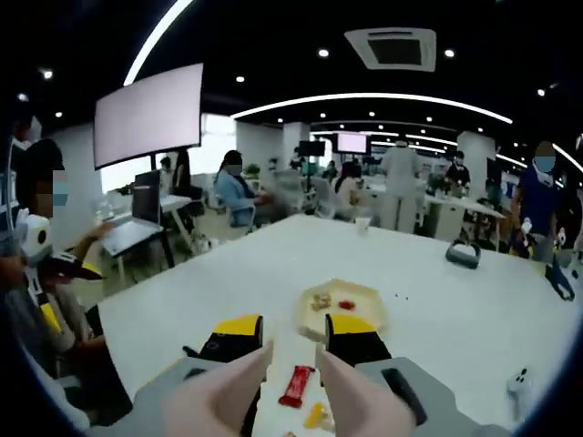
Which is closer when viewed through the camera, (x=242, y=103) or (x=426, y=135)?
(x=242, y=103)

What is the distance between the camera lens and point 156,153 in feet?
1.893

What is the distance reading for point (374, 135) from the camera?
5.297 metres

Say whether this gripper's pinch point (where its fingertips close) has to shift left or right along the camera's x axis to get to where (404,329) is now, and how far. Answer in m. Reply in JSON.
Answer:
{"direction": "right", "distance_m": 0.237}

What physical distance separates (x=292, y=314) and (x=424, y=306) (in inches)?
13.99

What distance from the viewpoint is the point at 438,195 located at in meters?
2.354

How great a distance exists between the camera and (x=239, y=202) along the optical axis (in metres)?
1.892

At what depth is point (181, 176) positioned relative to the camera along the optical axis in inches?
105.36

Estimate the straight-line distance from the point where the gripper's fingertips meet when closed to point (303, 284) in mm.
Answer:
424

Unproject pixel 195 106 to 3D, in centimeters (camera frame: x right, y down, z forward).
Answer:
(-36.5, -43.6, 54.0)

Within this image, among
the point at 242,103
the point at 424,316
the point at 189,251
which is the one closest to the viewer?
the point at 424,316

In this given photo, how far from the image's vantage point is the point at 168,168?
3.262 m

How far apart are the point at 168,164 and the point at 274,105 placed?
2.808m

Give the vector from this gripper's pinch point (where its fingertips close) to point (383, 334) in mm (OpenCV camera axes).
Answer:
(180, 181, 211)

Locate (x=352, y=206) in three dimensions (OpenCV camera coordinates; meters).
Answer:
(0.727, -0.247, 2.375)

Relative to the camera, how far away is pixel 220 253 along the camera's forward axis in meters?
0.712

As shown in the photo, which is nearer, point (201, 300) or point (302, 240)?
point (201, 300)

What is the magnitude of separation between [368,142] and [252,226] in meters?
2.138

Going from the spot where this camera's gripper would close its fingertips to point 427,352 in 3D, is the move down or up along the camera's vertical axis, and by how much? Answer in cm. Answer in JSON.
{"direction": "down", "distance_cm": 20.8}

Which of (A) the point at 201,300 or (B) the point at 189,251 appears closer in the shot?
(A) the point at 201,300

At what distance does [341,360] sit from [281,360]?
30.7 centimetres

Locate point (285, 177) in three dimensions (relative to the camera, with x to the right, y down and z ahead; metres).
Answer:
(-0.134, -0.684, 2.712)

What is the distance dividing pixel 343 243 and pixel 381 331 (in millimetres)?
493

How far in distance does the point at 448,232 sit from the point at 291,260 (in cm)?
253.9

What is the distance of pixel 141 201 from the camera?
2.284 ft

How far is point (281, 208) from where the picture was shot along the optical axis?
2.166m

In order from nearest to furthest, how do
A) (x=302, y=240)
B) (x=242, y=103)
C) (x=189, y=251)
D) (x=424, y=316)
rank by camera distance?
(x=424, y=316), (x=302, y=240), (x=189, y=251), (x=242, y=103)
